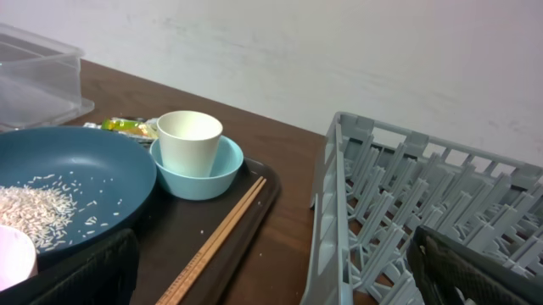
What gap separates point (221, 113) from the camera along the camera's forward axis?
0.598 metres

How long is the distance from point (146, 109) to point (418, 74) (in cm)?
53.2

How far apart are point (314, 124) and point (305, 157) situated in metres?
0.128

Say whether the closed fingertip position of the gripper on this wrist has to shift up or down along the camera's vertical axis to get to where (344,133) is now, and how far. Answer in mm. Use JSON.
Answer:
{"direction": "up", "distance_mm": 66}

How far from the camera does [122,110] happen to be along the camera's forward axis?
51.4 cm

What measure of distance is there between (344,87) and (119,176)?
44.2cm

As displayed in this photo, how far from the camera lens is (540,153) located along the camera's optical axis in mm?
521

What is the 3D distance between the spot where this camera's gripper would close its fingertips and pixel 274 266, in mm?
214

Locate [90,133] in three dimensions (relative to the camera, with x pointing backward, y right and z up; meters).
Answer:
(-0.352, -0.230, 0.023)

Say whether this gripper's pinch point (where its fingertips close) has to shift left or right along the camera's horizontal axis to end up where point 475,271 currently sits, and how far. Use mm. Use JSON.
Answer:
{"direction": "right", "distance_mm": 50}

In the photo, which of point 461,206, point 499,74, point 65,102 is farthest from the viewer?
point 499,74

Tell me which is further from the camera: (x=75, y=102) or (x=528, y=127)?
(x=528, y=127)

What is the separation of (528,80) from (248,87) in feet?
1.718

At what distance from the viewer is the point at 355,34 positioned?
1.719 feet

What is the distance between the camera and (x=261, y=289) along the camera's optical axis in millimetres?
265

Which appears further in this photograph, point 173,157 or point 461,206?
point 461,206

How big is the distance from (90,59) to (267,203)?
2.130 feet

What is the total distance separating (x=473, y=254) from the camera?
7.1cm

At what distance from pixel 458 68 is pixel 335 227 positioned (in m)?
0.453

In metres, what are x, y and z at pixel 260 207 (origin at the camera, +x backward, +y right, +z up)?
(-0.364, -0.012, -0.074)

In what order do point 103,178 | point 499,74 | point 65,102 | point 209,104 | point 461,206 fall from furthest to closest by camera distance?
point 209,104 > point 499,74 > point 65,102 > point 461,206 > point 103,178

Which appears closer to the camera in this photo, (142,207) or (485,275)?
(485,275)

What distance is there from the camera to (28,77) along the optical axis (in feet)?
1.214

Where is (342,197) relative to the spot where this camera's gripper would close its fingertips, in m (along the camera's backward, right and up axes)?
(-0.154, 0.067, -0.007)

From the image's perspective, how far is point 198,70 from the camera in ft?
2.100

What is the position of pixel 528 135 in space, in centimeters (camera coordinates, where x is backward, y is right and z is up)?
(-51.4, 48.8, 3.0)

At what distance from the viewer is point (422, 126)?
0.558 m
